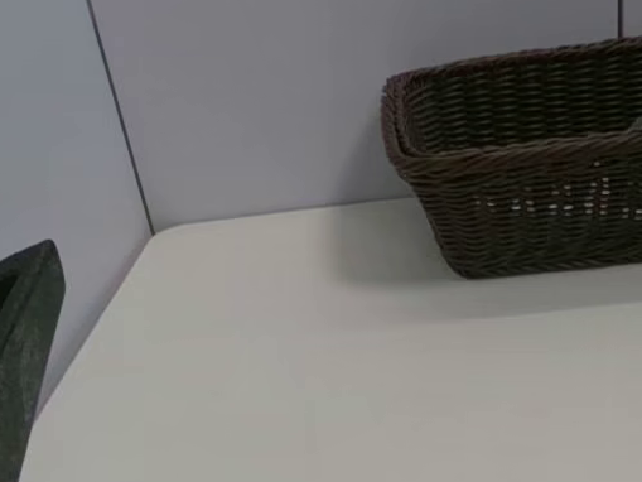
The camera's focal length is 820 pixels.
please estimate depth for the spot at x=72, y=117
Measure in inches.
23.7in
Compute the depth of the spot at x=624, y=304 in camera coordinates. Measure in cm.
47.2cm
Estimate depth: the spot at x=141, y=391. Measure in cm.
48.1cm
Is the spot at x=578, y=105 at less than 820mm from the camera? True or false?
true
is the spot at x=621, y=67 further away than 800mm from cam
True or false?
false
